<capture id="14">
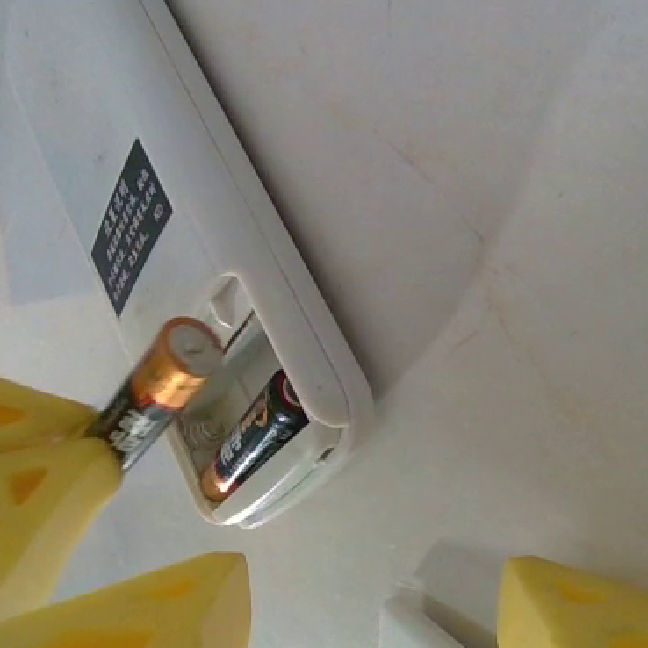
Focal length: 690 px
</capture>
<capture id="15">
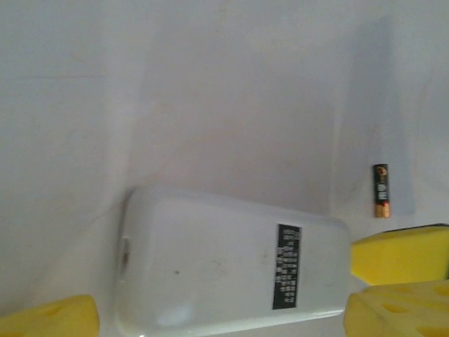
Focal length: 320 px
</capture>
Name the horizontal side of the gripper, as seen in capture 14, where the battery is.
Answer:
Left.
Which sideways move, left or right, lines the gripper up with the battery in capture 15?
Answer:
Right.
